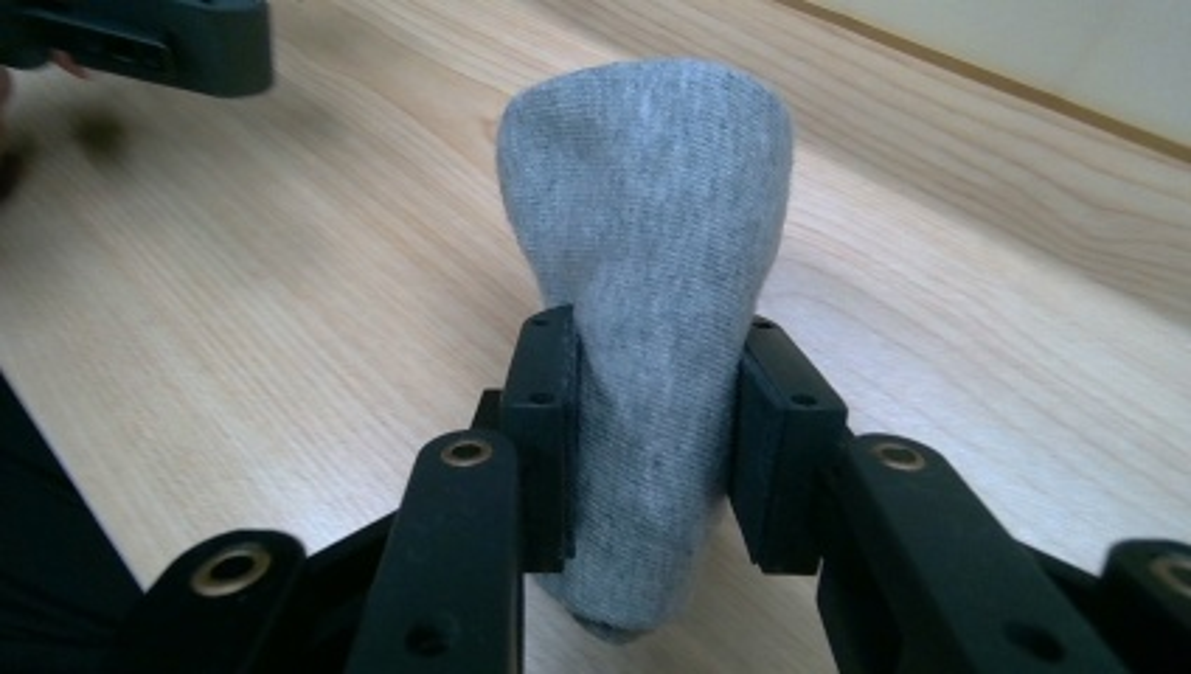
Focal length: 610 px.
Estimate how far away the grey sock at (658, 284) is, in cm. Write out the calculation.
Physical size ≈ 6.8 cm
Endpoints: (636, 62), (688, 576)
Size in the image = sqrt((688 - 636)^2 + (576 - 62)^2) = 517 px
Distance from the camera = focal length * physical size / size in the image = 610 * 6.8 / 517 = 8.0 cm
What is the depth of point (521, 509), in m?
0.062
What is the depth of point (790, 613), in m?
0.111
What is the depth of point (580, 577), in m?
0.084
